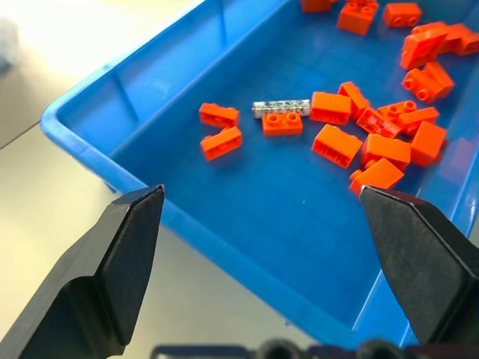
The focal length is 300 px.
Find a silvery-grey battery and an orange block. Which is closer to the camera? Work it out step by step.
Silvery-grey battery: pixel (287, 106), depth ≈ 23.1 cm
Orange block: pixel (333, 143), depth ≈ 20.9 cm
Compare the depths: 20.9 < 23.1
Closer to the camera: orange block
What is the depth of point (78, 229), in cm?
20.0
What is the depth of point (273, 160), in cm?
21.9
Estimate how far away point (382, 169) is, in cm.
19.5
